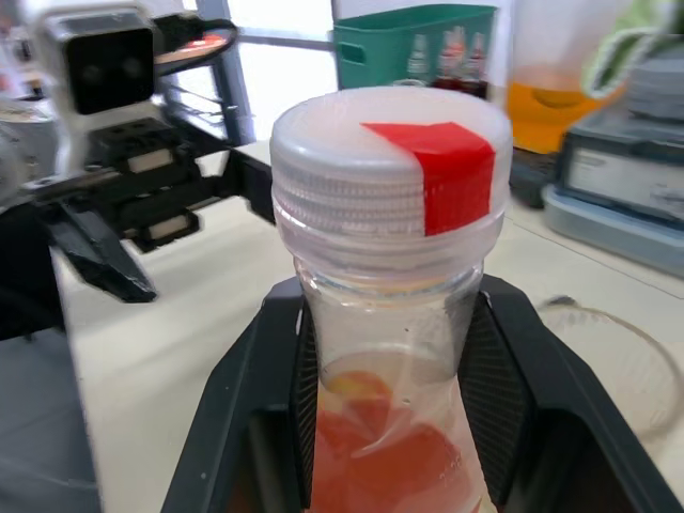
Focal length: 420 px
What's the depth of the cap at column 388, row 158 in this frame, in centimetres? Approximately 6 cm.
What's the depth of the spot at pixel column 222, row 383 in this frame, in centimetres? Approximately 6 cm.
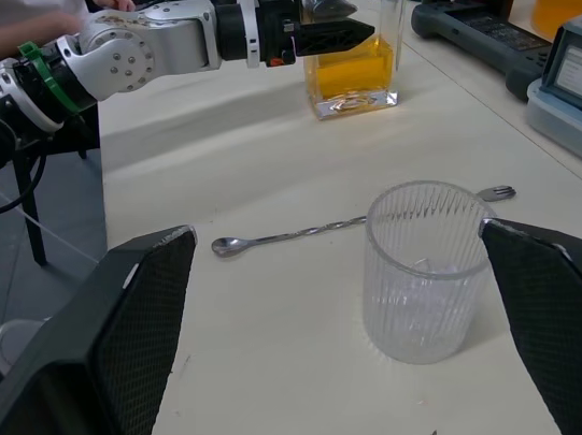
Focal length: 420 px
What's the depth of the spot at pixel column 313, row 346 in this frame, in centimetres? Approximately 28 cm.
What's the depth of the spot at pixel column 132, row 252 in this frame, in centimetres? Approximately 7 cm.
